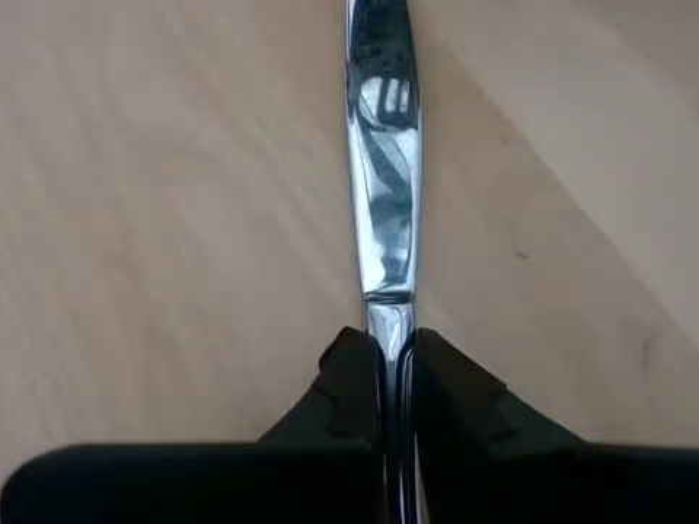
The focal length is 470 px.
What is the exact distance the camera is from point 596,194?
0.11 metres

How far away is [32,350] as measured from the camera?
97mm

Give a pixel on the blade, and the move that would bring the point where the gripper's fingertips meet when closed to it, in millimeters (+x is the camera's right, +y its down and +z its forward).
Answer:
[388, 315], offset (-3, -8, -11)

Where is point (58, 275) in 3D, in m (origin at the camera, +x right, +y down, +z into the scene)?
(-0.063, 0.003, 0.102)

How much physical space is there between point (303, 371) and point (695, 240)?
96 mm

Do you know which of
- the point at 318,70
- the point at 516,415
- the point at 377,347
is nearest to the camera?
the point at 516,415

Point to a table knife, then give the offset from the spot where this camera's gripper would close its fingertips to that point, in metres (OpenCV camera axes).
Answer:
(383, 173), offset (-0.003, -0.039, -0.003)

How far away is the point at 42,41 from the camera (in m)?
0.12

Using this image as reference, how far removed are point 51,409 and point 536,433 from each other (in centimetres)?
9.0

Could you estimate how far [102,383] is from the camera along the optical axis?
0.10m

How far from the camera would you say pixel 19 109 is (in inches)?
4.49

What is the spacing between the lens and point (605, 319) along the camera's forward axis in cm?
10.3

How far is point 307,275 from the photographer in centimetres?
10.4

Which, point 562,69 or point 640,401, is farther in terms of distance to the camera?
point 562,69

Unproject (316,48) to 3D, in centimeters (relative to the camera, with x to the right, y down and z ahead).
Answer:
(-0.9, -5.5, 12.2)

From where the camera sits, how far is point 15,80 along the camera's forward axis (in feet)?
0.38

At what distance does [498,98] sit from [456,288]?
52 mm

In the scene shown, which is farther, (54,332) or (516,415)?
(54,332)
